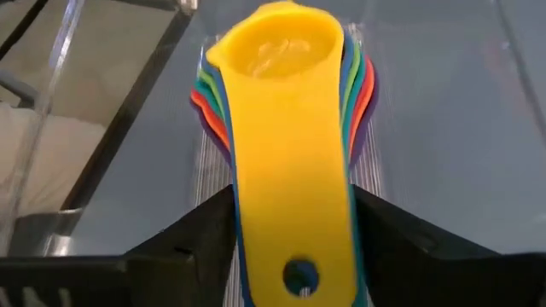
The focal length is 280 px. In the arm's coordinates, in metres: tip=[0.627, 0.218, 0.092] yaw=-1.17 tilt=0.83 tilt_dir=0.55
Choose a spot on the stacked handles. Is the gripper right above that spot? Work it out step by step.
Stacked handles: at (294, 196)
Going straight down, the gripper lands at: (298, 201)
Error right in the picture: about 0.001 m
Error up in the picture: about -0.006 m
Picture right, in the arm's axes = (cos(yaw), sin(yaw)) = (cos(-1.17), sin(-1.17)) = (0.390, -0.921)
Picture up, in the arm's axes = (-sin(yaw), cos(yaw)) = (0.921, 0.390)
Move = error right * picture right + error up * picture up = 0.001 * (0.390, -0.921) + (-0.006) * (0.921, 0.390) = (-0.005, -0.003) m
Goal = tip + move = (0.627, 0.218) + (-0.005, -0.003) = (0.622, 0.215) m
Length of the move = sqrt((-0.005)^2 + (-0.003)^2) = 0.006 m
Lined up (within 0.02 m)? 0.006 < 0.02, so yes
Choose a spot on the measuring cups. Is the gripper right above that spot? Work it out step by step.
Measuring cups: at (281, 60)
Going straight down, the gripper lands at: (298, 201)
Error right in the picture: about -0.002 m
Error up in the picture: about 0.044 m
Picture right, in the arm's axes = (cos(yaw), sin(yaw)) = (cos(-1.17), sin(-1.17)) = (0.390, -0.921)
Picture up, in the arm's axes = (-sin(yaw), cos(yaw)) = (0.921, 0.390)
Move = error right * picture right + error up * picture up = -0.002 * (0.390, -0.921) + 0.044 * (0.921, 0.390) = (0.040, 0.019) m
Goal = tip + move = (0.627, 0.218) + (0.040, 0.019) = (0.667, 0.237) m
Length of the move = sqrt(0.040^2 + 0.019^2) = 0.044 m
Lined up (within 0.02 m)? 0.044 >= 0.02, so no
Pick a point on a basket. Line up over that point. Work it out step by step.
Basket: at (175, 141)
Going straight down, the gripper lands at: (298, 201)
Error right in the picture: about -0.089 m
Error up in the picture: about 0.065 m
Picture right, in the arm's axes = (cos(yaw), sin(yaw)) = (cos(-1.17), sin(-1.17)) = (0.390, -0.921)
Picture up, in the arm's axes = (-sin(yaw), cos(yaw)) = (0.921, 0.390)
Move = error right * picture right + error up * picture up = -0.089 * (0.390, -0.921) + 0.065 * (0.921, 0.390) = (0.025, 0.107) m
Goal = tip + move = (0.627, 0.218) + (0.025, 0.107) = (0.652, 0.325) m
Length of the move = sqrt(0.025^2 + 0.107^2) = 0.110 m
Lined up already (within 0.02 m)? 0.110 >= 0.02, so no
